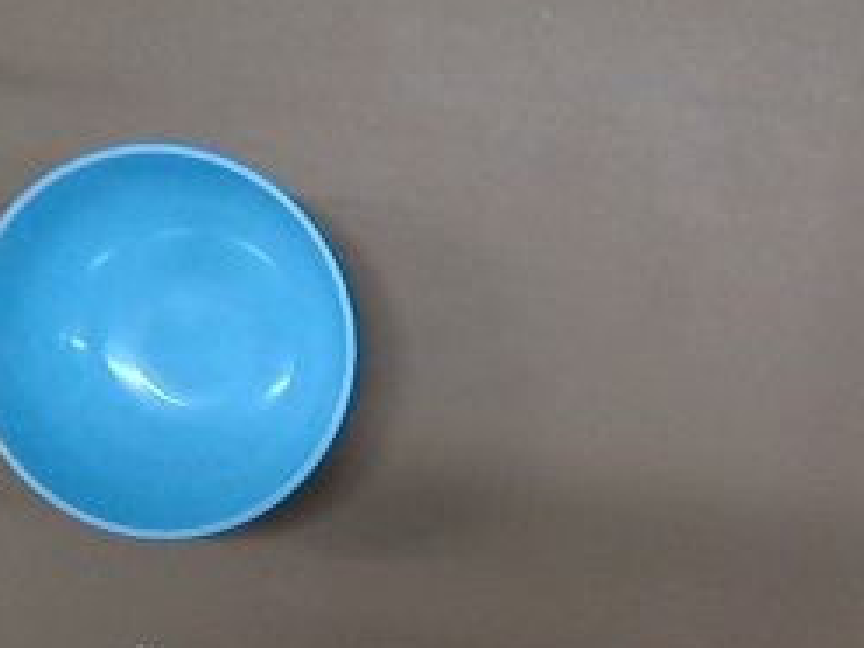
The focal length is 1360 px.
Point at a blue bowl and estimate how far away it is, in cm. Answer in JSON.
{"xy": [155, 302], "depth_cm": 49.6}
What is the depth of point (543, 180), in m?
0.51
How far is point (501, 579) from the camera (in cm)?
52.2
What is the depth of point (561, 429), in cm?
51.5
